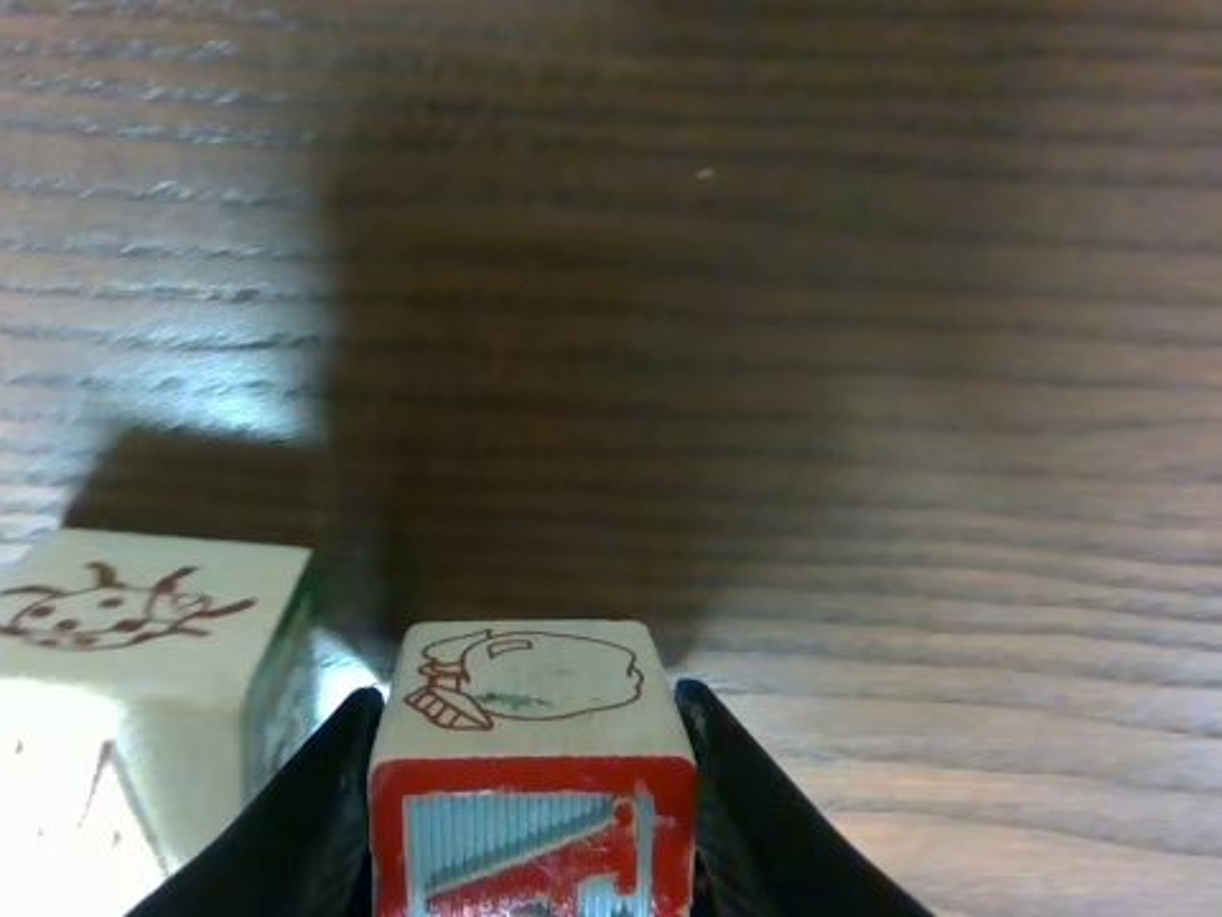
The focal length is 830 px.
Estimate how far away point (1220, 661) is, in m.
0.11
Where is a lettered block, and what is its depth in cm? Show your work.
Location: (533, 755)
Endpoints: (372, 769), (693, 769)
Span in pixels = 693 − 372 = 321 px
Actual span ≈ 2.8 cm
Depth = focal length × actual span ÷ span in pixels = 830 × 2.8 ÷ 321 = 7.2 cm
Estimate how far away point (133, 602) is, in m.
0.08
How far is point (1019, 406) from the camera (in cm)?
9.5
